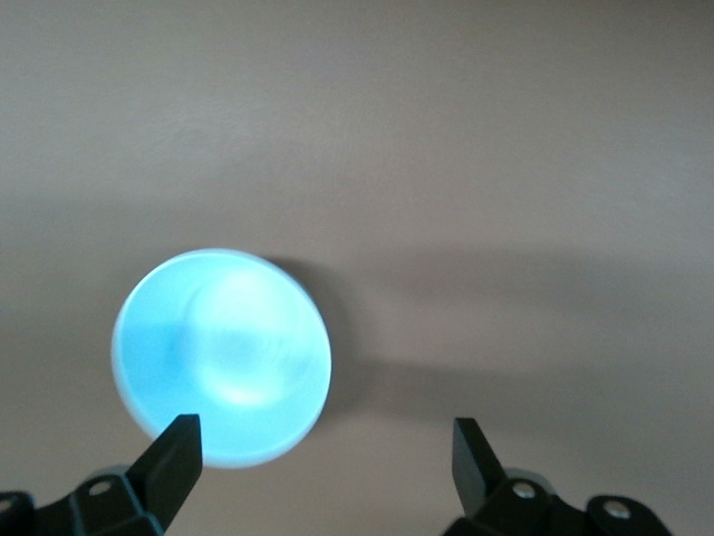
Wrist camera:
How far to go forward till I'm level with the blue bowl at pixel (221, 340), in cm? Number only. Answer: 11.0
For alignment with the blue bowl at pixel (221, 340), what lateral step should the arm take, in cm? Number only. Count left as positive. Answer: 7.5
